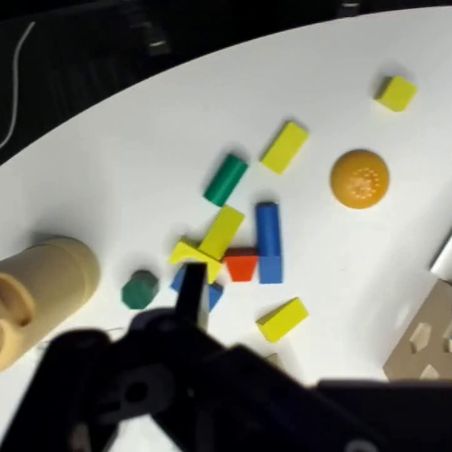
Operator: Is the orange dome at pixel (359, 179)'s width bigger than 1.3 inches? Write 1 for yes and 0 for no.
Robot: 1
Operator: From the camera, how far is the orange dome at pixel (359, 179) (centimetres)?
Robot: Depth: 54.4 centimetres.
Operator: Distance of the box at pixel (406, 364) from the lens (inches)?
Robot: I'd estimate 21.8 inches.
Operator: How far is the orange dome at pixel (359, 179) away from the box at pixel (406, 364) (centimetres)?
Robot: They're about 22.9 centimetres apart.
